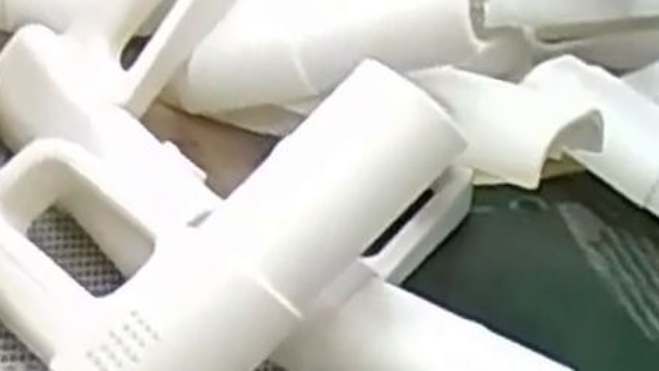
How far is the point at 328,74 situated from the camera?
1.941 feet

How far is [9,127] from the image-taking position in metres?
0.676

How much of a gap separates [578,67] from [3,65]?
33.3cm

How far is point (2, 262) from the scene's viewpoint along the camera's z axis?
0.555 m

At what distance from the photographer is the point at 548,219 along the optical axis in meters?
0.661

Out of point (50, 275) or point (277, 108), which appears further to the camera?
point (277, 108)

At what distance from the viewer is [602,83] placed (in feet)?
2.265

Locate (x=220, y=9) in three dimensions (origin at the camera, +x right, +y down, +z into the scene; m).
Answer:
(-0.066, -0.106, 0.717)

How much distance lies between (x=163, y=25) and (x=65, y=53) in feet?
0.344

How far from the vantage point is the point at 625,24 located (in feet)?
2.417

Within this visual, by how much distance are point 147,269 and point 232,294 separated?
0.177 feet

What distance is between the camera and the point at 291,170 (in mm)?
505

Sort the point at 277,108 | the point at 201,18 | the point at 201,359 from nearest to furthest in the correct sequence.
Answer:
the point at 201,359 < the point at 277,108 < the point at 201,18

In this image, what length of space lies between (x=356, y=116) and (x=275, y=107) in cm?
14.5

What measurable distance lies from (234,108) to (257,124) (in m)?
0.017

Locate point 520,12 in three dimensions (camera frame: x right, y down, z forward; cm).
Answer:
(11.9, -10.8, 73.9)

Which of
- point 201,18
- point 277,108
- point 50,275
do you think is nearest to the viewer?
point 50,275

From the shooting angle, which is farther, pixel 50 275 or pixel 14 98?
pixel 14 98

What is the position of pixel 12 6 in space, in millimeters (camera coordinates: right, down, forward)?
(-196, -111, 733)

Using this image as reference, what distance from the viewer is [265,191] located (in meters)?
0.508

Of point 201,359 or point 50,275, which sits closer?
point 201,359

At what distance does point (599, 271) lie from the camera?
2.041 ft

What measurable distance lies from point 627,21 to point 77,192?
36.1 centimetres
